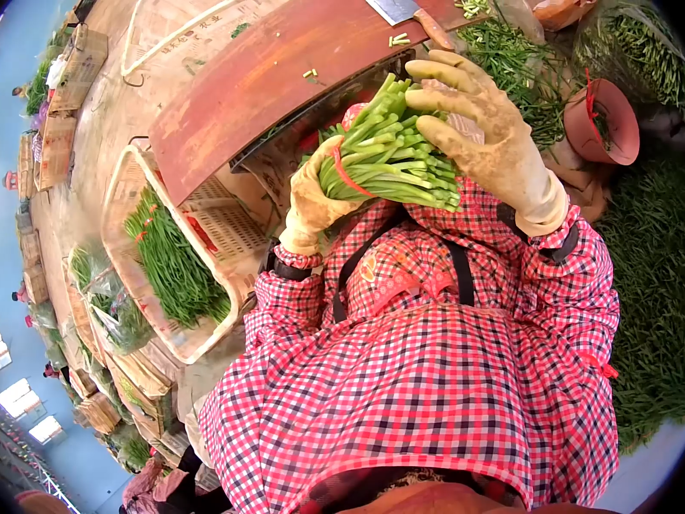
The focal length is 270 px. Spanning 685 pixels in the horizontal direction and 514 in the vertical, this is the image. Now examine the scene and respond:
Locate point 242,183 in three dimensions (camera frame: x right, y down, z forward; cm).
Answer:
(-37.5, -27.4, 91.8)

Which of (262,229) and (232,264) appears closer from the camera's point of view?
(232,264)

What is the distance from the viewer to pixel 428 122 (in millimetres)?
185

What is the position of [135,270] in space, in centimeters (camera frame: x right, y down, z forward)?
(-81.9, 6.1, 81.8)

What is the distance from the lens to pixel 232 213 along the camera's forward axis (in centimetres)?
85.5

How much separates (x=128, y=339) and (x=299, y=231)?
90.1cm

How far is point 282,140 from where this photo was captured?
76.0 centimetres

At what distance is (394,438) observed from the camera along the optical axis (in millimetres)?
138

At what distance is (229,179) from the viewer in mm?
931

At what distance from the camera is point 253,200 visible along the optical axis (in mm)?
909

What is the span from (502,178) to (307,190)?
24.8cm

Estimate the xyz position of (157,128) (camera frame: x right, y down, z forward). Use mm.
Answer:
(-515, -355, 542)

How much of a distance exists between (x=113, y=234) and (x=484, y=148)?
120.2 centimetres

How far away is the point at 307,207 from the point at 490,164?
0.251 m

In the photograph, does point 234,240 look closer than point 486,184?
No

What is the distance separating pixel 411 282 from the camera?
0.306 meters

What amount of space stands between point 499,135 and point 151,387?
65.26 inches

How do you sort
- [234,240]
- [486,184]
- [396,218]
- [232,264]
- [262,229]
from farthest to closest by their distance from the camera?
[262,229], [234,240], [232,264], [396,218], [486,184]

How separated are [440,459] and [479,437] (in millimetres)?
27

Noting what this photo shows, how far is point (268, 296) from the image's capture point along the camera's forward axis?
0.393 m

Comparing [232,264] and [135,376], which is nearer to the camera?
[232,264]

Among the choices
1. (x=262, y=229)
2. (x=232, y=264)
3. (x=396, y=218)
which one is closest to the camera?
(x=396, y=218)

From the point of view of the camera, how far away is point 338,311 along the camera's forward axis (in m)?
0.405
